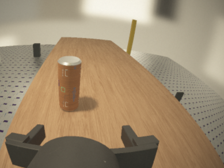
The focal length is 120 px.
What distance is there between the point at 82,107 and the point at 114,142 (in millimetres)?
132

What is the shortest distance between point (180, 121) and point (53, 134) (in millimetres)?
372

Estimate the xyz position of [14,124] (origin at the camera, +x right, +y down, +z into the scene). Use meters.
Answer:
(-0.222, 0.097, 0.204)

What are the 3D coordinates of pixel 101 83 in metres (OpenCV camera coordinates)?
(-0.041, -0.001, 0.448)

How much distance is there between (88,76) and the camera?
1.561ft

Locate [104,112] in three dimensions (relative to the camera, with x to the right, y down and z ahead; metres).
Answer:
(-0.019, 0.077, 0.320)

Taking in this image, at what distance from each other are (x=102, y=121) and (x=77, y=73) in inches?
5.19

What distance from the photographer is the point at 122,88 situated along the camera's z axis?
447 mm

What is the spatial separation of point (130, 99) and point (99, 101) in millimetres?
106

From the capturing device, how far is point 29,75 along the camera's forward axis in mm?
1848

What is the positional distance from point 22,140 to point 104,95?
32.3cm

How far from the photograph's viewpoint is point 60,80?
247 mm

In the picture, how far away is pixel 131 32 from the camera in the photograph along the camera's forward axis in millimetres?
1999

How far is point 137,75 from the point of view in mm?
583

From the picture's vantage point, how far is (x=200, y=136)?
0.295 m

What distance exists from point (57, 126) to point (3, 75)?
241.9cm

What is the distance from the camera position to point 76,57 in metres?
0.260

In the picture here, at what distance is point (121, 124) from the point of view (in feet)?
0.971
